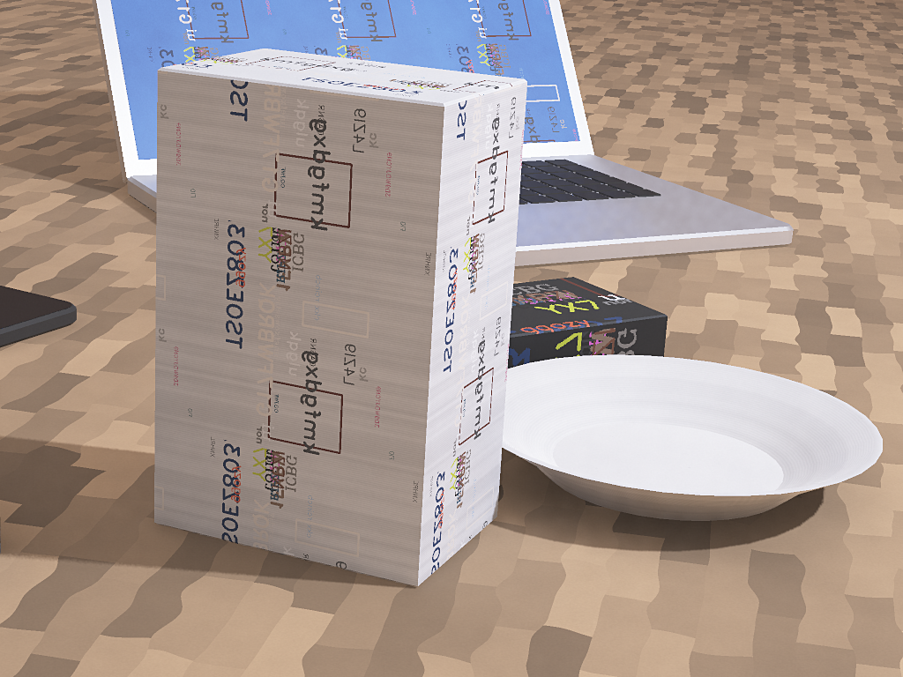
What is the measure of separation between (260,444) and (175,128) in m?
0.101

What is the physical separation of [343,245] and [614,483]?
0.125 meters

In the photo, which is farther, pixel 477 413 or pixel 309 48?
pixel 309 48

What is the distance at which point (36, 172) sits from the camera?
1.071 m

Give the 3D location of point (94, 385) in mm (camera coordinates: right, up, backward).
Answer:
(-143, -19, -688)

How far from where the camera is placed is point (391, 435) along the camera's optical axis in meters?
0.514

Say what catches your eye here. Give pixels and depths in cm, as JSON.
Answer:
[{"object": "plate", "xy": [681, 435], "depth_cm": 65.9}]

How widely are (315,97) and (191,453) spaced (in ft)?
0.409

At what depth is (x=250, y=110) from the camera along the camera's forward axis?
0.506 meters

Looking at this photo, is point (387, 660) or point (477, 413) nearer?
point (387, 660)

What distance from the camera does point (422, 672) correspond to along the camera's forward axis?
47.3cm

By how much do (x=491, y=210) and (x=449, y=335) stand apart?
4.3cm

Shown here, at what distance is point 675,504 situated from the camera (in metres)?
0.574

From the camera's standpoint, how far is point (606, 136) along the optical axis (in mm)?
1314

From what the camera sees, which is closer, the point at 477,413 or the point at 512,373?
the point at 477,413

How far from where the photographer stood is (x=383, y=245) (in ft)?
1.639

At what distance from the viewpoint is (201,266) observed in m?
0.527

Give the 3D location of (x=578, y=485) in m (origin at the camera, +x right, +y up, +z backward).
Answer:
(0.043, -0.050, -0.585)
